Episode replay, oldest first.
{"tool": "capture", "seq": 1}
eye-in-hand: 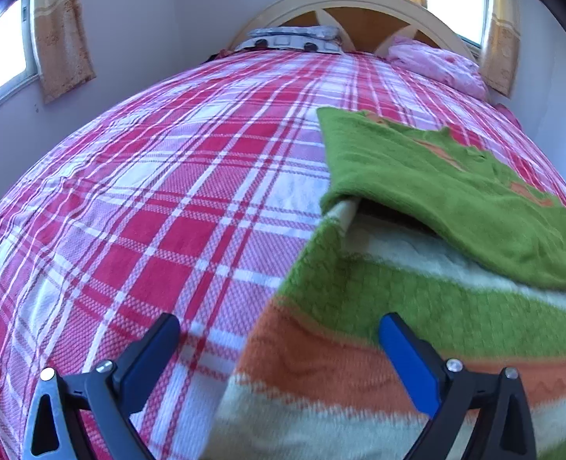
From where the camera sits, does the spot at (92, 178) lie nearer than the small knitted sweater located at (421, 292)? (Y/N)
N.
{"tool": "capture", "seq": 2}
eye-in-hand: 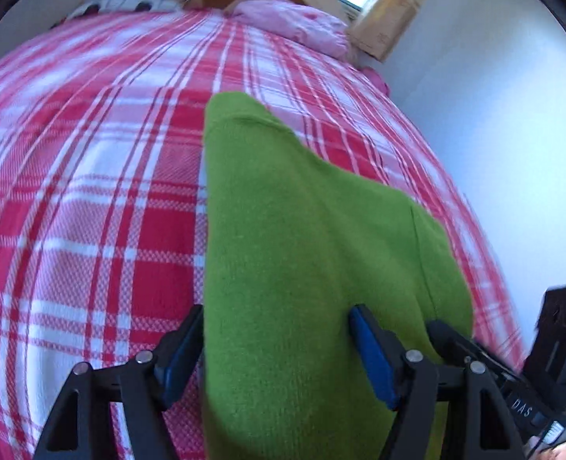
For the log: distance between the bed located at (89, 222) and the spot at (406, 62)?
The estimated distance from the spot at (406, 62) to the bed located at (89, 222) is 199.0 cm.
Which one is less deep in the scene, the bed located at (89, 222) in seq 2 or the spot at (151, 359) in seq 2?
The bed located at (89, 222) in seq 2 and the spot at (151, 359) in seq 2 differ in depth, and the closer of them is the spot at (151, 359) in seq 2.
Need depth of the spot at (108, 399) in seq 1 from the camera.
As far as I can tell, the spot at (108, 399) in seq 1 is 4.1 cm from the camera.
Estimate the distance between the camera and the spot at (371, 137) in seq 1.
The spot at (371, 137) in seq 1 lies at roughly 19.2 cm from the camera.
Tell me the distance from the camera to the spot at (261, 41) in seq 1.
The spot at (261, 41) in seq 1 sits 101.4 cm from the camera.
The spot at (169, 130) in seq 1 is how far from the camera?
The spot at (169, 130) in seq 1 is at a depth of 27.2 cm.
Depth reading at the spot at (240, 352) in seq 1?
The estimated depth of the spot at (240, 352) in seq 1 from the camera is 9.8 cm.
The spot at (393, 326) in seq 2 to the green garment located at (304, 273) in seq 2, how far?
Straight-line distance, the spot at (393, 326) in seq 2 to the green garment located at (304, 273) in seq 2: 6.3 cm.
